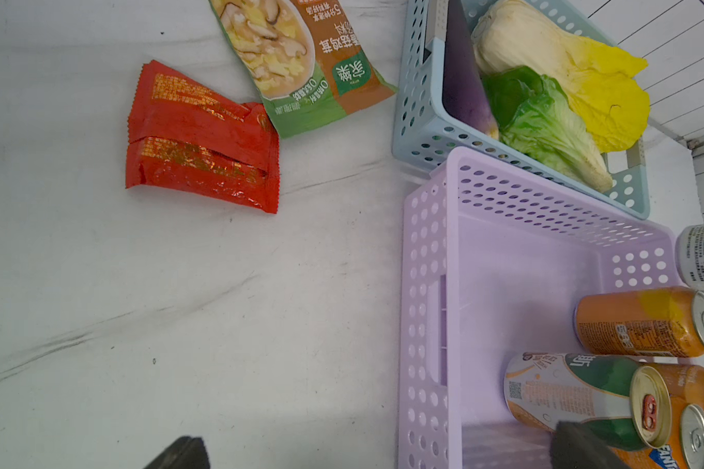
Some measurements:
Operator: Counting pixel rows from the top of the image, which of the pale yellow-leafed cabbage @ 516,37 or the red foil packet @ 202,140 has the higher row index?
Robot: the red foil packet
Operator: In the camera view, does sliding the red foil packet @ 202,140 away from the purple aubergine @ 464,97 mean moving it right or left?
Robot: left
Operator: Suppose someone stood far beyond both objects, looking straight back toward the camera. Which would be farther from them, the red foil packet @ 202,140 or the pale yellow-leafed cabbage @ 516,37?
Robot: the red foil packet
Operator: Would moving the red foil packet @ 202,140 a bit to the right, as the camera sees it, bring it sideways closer to the purple aubergine @ 464,97?
Robot: yes
Operator: If grasping right here misses the pale yellow-leafed cabbage @ 516,37, should the retry be further to the left or right in the camera view?
Robot: right
